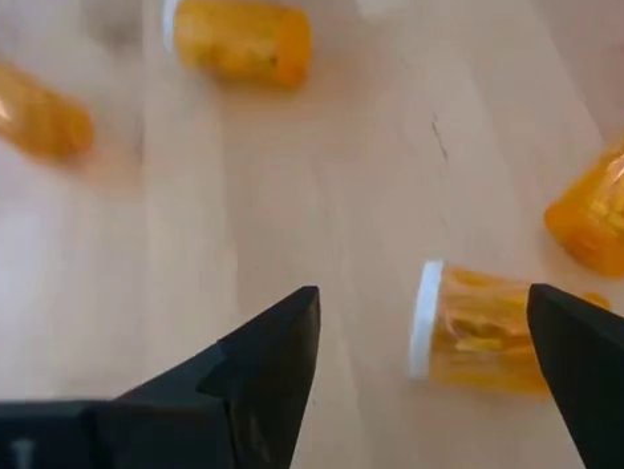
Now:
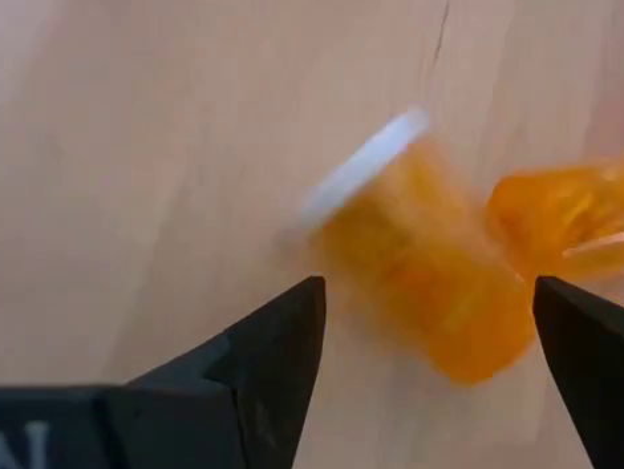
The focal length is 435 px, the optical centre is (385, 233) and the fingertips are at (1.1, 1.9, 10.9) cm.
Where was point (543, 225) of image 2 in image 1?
[596, 235]
